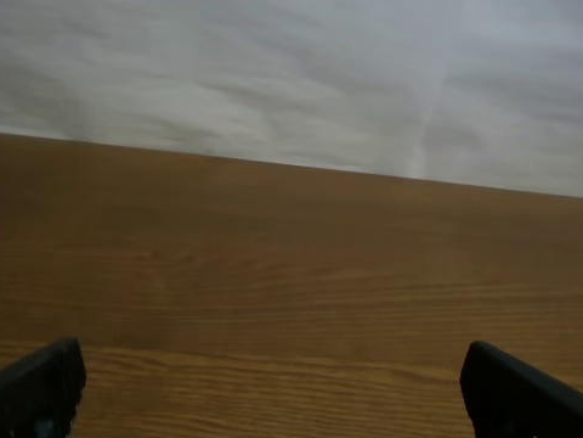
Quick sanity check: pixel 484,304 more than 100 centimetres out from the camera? No
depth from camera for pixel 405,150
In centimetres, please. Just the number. 64.6
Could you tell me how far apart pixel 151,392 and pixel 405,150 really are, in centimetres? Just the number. 52.4
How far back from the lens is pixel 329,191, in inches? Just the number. 22.8
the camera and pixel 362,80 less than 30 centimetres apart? No
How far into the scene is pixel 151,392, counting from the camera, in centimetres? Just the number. 26.9
